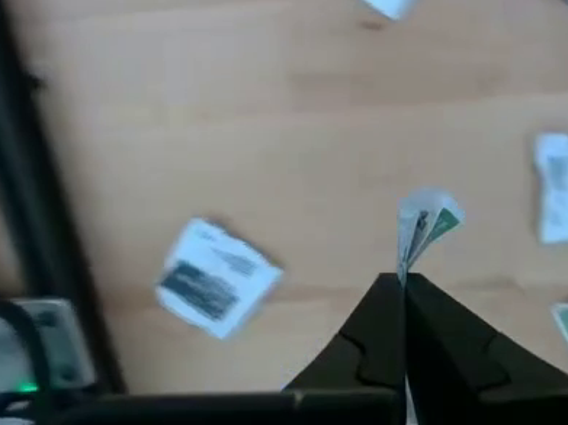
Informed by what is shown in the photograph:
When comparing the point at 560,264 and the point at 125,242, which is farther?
the point at 125,242

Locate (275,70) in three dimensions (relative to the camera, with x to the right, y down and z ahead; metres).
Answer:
(-0.003, -0.060, 0.199)

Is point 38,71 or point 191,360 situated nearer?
point 38,71

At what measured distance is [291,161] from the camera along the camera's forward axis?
0.695 ft

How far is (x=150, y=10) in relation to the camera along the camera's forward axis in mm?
200

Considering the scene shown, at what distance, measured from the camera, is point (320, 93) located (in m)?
0.199

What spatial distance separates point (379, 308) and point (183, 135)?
0.155 meters

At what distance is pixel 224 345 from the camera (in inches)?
9.99

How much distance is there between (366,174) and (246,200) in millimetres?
57

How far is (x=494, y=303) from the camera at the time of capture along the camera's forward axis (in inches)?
8.67

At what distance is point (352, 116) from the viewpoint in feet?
0.658

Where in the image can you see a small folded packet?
(426, 227)

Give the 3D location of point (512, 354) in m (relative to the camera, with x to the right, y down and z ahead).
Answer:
(0.032, 0.020, 0.063)

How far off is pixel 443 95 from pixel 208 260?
0.436 feet

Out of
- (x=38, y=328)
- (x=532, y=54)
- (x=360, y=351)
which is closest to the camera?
(x=360, y=351)

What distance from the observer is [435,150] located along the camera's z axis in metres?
0.199

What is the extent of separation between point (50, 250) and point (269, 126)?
4.45 inches

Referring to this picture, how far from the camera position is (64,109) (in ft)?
0.726
